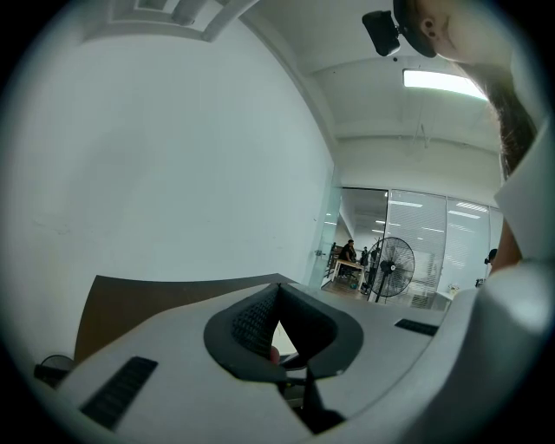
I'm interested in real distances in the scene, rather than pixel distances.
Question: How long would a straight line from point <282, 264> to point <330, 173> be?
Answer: 1.75 m

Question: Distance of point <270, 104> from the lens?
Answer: 0.80 m

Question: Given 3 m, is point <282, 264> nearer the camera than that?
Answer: yes

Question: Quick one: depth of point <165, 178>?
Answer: 0.43 m

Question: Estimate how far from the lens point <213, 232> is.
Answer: 0.67 m

